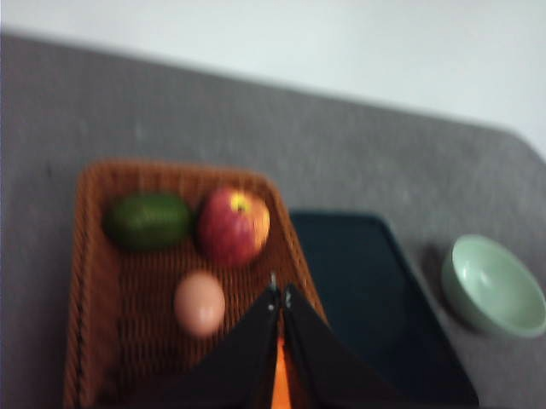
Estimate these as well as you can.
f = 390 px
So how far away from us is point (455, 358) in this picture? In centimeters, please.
44.6
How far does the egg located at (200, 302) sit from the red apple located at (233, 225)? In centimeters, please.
7.5
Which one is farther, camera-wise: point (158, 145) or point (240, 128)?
point (240, 128)
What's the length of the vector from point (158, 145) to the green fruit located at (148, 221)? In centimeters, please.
19.1
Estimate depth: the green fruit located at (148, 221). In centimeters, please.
34.4
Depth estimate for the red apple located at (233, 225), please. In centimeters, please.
35.7
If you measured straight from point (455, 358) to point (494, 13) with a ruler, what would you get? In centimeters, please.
66.9
